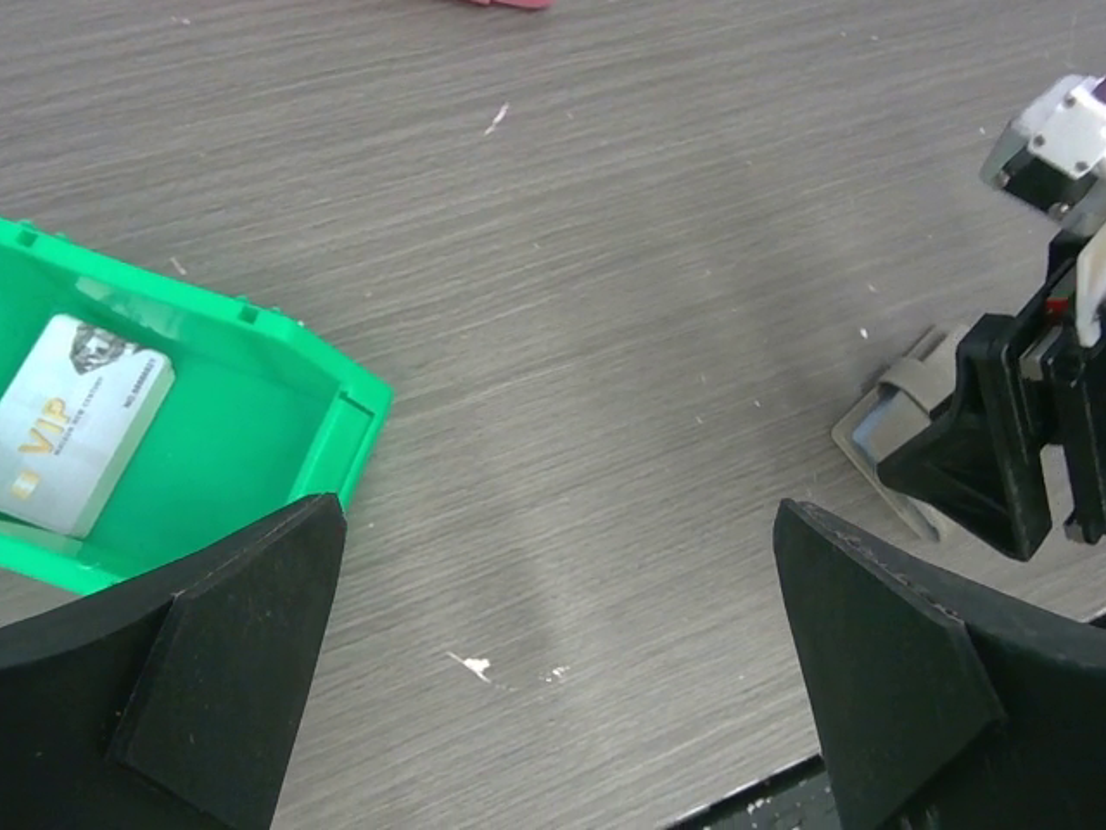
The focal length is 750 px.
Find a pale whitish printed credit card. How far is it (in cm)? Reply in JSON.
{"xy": [64, 415], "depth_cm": 32.8}
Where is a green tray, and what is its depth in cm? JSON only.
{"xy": [266, 424], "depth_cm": 35.8}
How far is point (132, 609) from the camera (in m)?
0.087
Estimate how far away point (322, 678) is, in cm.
33.7
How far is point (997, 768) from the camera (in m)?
0.073
